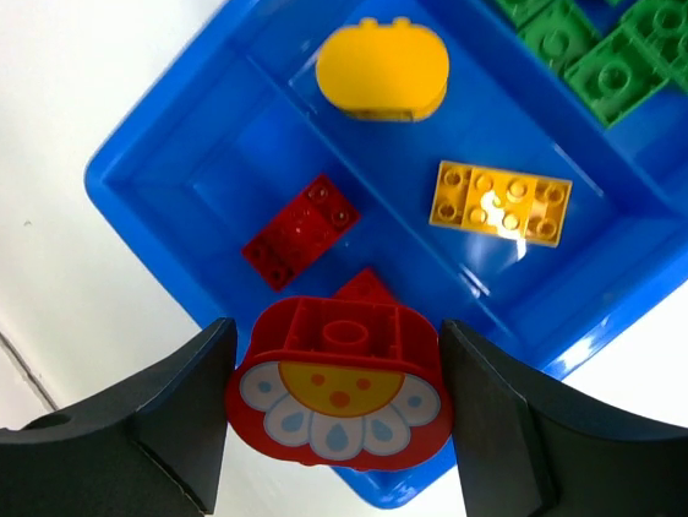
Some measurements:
depth of pixel [546, 355]
Round it. 7 inches.
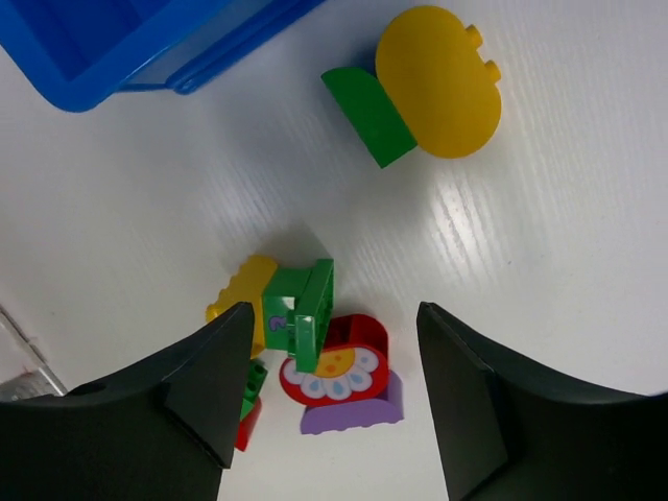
depth of pixel [84, 151]
Round it. 9 inches.
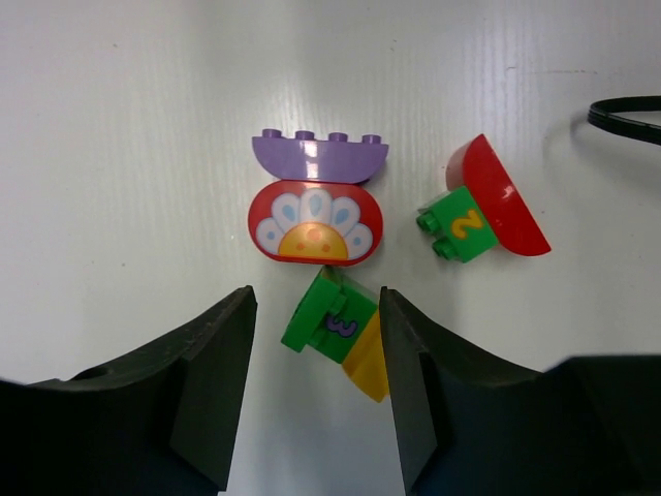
depth of pixel [429, 45]
Round it. 8 inches.
